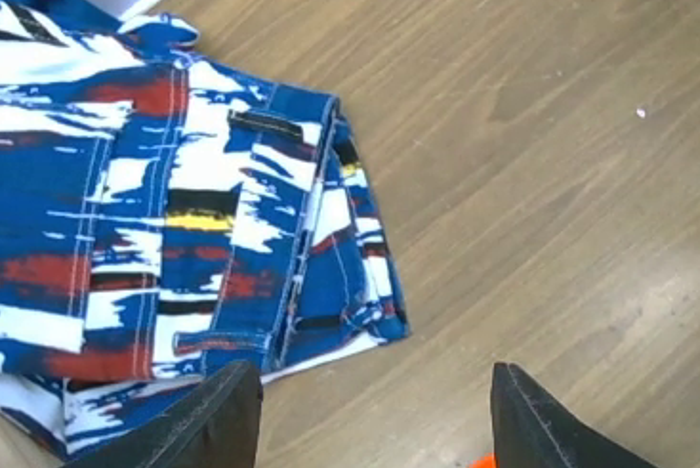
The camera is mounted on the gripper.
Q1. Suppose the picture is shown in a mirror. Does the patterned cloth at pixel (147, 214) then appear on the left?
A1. no

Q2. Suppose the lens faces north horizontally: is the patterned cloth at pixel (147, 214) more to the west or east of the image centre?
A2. west

